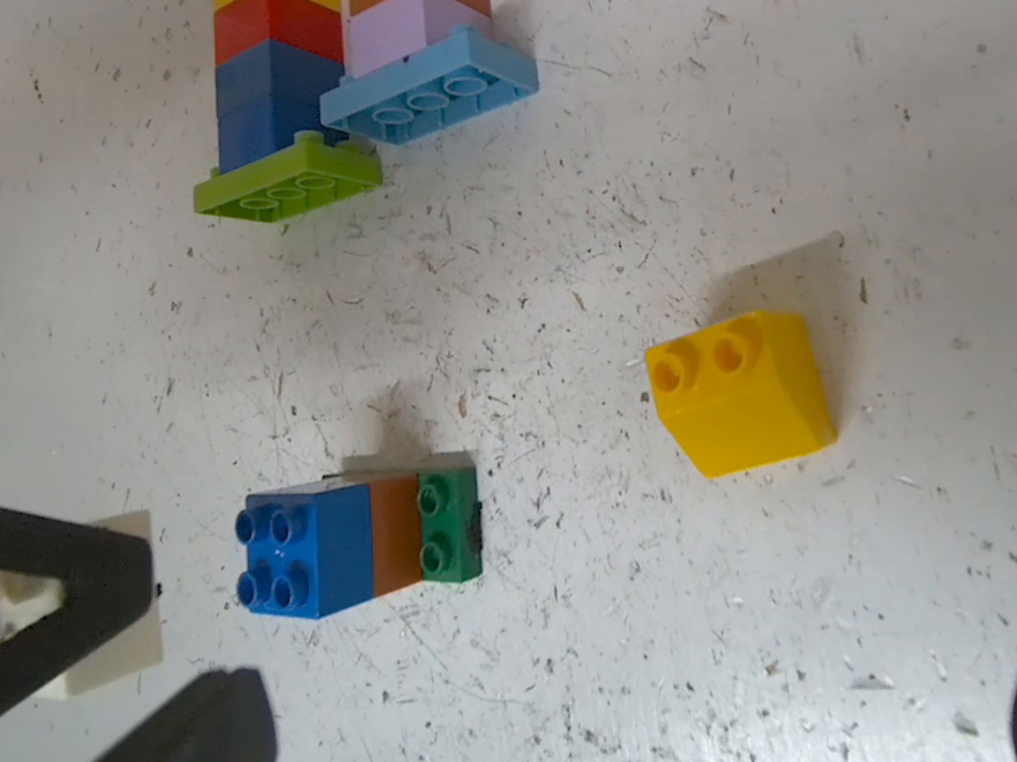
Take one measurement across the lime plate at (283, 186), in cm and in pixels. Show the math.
Physical size: about 6.8 cm
Edges: (196, 211), (372, 148)
Size in the image = sqrt((372 - 196)^2 + (211 - 148)^2) = 187 px
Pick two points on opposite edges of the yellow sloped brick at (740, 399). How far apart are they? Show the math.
Physical size: about 3.6 cm
Edges: (717, 324), (761, 467)
Size in the image = sqrt((761 - 717)^2 + (467 - 324)^2) = 150 px
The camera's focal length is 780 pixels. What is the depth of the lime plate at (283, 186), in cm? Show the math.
Depth = focal length * physical size / size in the image = 780 * 6.8 / 187 = 28.4 cm
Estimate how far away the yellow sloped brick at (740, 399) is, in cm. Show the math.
Depth = focal length * physical size / size in the image = 780 * 3.6 / 150 = 18.7 cm
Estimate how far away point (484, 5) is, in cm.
25.7
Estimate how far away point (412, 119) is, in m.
0.258
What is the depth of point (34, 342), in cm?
40.5
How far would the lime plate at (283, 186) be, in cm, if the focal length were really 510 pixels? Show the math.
Depth = focal length * physical size / size in the image = 510 * 6.8 / 187 = 18.5 cm
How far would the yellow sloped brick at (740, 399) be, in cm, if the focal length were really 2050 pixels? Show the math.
Depth = focal length * physical size / size in the image = 2050 * 3.6 / 150 = 49.2 cm
